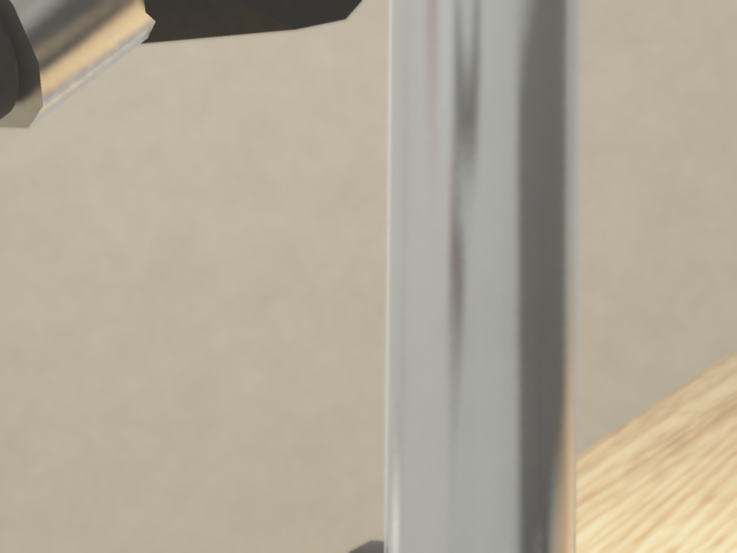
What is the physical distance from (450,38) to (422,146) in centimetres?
3.9

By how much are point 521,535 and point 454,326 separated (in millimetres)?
78

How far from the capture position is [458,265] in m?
0.777

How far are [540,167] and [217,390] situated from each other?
2194 mm

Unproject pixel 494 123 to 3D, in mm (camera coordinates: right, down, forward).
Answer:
(44, -54, 777)

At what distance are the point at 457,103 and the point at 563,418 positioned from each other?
11.9cm

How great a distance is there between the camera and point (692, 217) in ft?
9.880

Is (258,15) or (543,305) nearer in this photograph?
(258,15)

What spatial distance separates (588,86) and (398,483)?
2.212 meters

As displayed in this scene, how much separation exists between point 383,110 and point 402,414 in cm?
215.1

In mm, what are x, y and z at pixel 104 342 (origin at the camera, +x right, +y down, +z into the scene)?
(-350, 88, 2919)

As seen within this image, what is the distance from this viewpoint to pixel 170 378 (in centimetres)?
294.0

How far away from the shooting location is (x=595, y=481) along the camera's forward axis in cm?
164.3

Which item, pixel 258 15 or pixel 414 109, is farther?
pixel 414 109

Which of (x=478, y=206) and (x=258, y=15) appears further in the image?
(x=478, y=206)

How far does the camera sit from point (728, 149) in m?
3.004

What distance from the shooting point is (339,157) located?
292.7 cm

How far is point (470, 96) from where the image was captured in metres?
0.778

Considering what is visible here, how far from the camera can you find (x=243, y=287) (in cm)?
293.5

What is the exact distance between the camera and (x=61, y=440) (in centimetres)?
293.1

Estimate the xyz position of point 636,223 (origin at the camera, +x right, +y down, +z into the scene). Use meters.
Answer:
(0.365, -0.073, 3.001)
